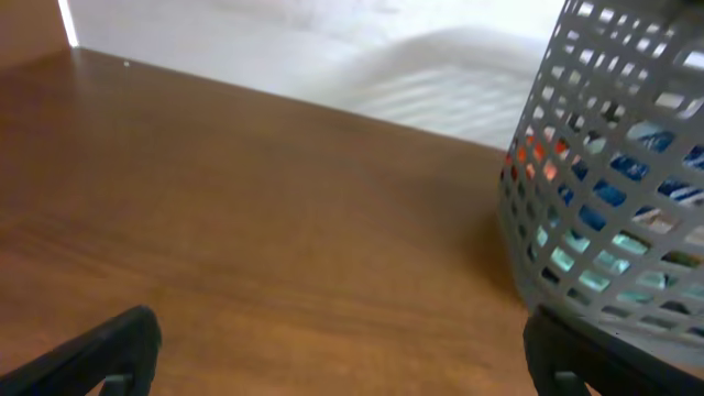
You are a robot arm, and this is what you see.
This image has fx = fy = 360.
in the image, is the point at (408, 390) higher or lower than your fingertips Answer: lower
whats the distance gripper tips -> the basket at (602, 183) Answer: 23.4cm
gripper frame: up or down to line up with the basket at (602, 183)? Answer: down
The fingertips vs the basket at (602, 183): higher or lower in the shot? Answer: lower
